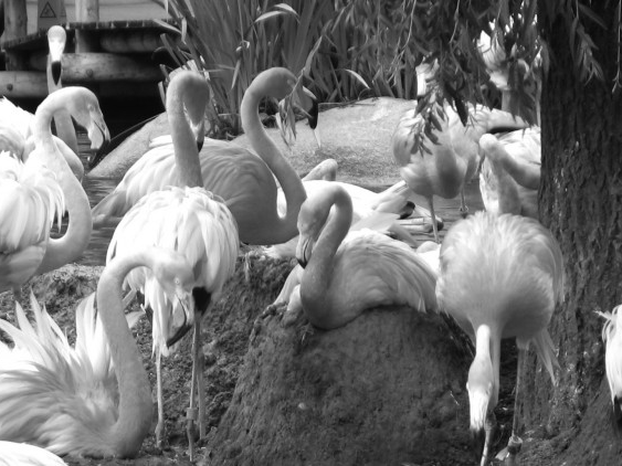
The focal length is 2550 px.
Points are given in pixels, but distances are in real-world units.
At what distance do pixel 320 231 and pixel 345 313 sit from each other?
608 mm

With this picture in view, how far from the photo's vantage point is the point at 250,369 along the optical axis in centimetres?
949

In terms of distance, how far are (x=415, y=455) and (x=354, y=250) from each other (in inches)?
44.3

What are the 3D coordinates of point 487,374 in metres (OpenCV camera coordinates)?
(0.53, 0.43, 7.65)

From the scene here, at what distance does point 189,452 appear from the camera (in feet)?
32.2

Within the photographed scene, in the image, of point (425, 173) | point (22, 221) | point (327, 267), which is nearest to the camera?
point (327, 267)

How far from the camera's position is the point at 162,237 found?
9496 millimetres

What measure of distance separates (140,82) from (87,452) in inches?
791

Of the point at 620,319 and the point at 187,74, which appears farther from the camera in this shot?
the point at 187,74

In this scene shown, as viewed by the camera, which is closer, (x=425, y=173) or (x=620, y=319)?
(x=620, y=319)

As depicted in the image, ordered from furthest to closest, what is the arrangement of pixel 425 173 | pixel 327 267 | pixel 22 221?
pixel 425 173
pixel 22 221
pixel 327 267

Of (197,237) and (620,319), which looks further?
(197,237)

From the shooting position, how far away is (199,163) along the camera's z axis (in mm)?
11175

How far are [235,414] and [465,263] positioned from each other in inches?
49.8

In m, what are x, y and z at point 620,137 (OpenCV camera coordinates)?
(1.05, -0.32, 8.65)

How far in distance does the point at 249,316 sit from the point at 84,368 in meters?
2.45

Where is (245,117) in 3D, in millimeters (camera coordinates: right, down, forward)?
(-312, -553, 12221)

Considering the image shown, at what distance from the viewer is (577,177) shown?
880cm

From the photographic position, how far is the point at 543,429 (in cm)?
897

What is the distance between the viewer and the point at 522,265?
8495mm

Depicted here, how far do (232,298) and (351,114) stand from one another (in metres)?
9.22

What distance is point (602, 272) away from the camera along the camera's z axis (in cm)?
880

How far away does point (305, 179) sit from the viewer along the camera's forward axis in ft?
46.9
